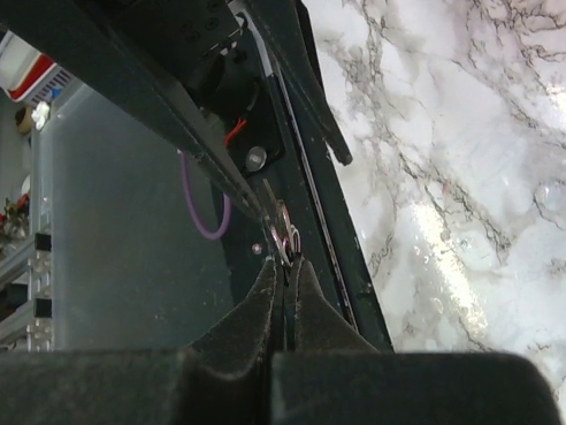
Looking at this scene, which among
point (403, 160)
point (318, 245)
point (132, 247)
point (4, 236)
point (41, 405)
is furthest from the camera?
point (4, 236)

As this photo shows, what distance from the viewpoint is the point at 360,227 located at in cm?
41.1

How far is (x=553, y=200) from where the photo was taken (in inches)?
12.34

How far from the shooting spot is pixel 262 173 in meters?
0.51

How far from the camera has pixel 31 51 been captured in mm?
1840

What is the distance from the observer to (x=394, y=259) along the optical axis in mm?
383

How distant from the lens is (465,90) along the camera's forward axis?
37.4 cm

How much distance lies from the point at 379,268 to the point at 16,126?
2861mm

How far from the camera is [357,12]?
0.47 m

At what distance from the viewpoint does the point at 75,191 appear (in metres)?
0.78

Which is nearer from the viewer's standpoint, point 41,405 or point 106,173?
point 41,405

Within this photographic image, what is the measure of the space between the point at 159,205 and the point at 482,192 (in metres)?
0.42

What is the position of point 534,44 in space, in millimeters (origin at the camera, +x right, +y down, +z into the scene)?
(201, -134, 345)

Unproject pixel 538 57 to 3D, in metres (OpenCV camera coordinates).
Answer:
(0.202, -0.122, 0.340)

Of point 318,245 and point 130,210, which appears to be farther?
point 130,210

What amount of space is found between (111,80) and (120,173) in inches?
22.98

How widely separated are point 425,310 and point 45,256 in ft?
2.20

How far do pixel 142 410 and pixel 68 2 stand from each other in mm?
134

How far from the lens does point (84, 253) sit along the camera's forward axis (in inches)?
28.15

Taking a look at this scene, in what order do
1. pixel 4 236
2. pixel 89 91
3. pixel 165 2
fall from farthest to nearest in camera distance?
pixel 4 236, pixel 89 91, pixel 165 2

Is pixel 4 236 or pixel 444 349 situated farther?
pixel 4 236

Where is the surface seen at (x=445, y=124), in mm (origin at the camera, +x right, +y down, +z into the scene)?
(140, -75, 379)

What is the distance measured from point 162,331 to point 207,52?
43.4 centimetres
